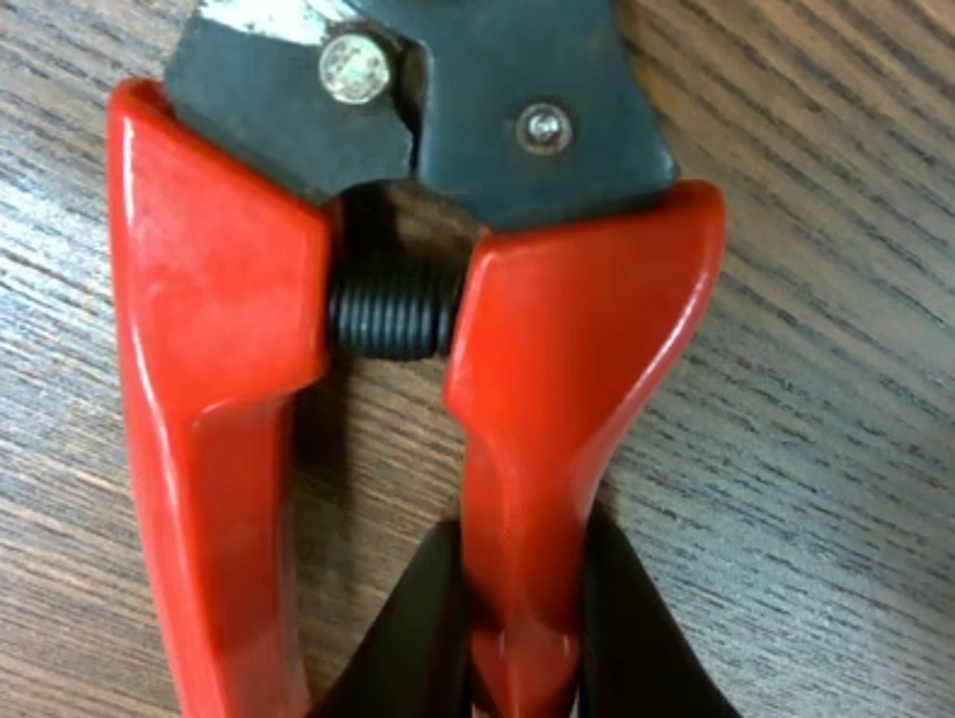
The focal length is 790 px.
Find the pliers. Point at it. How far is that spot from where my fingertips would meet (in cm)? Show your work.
Where the fingertips would meet: pixel (524, 562), depth ≈ 9.5 cm
Pliers: pixel (398, 52), depth ≈ 6.5 cm
Forward = object depth − fingertip depth = 6.5 − 9.5 = -3.0 cm
Right of the fingertips ≈ -1.0 cm
Down from the fingertips ≈ -5.3 cm
Total distance = √(forward² + right² + down²) = √((-3.0)² + (-1.0)² + (-5.3)²) = 6.2 cm
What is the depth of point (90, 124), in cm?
7.6
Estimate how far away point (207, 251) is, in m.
0.07
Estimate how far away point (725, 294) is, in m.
0.08
